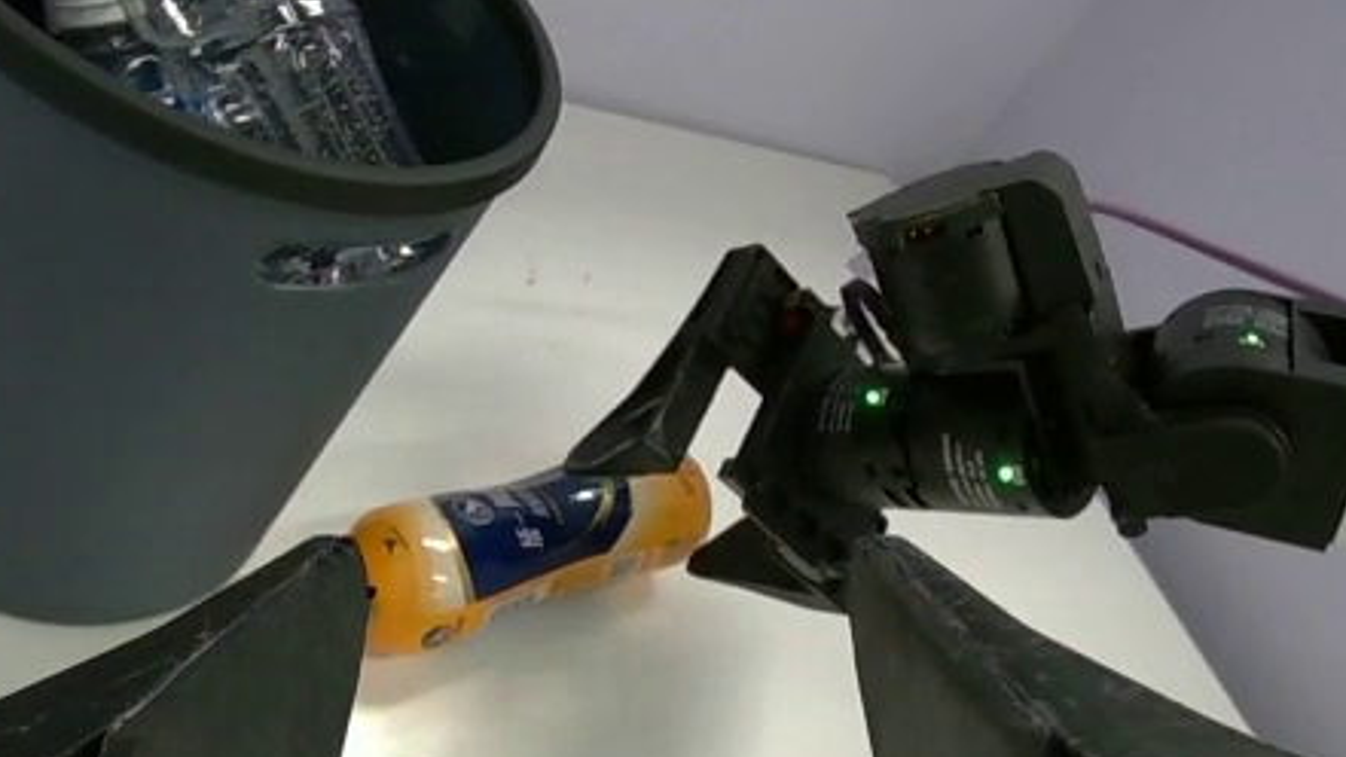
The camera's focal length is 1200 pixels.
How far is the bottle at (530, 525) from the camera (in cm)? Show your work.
Real size ~ 5.0 cm
Opposite edges: (521, 484), (546, 600)
Size in the image = sqrt((546 - 521)**2 + (600 - 484)**2) = 119 px
Depth = focal length * real size / size in the image = 1200 * 5.0 / 119 = 50.4 cm
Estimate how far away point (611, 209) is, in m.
0.793
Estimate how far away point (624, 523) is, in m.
0.524
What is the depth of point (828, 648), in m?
0.635
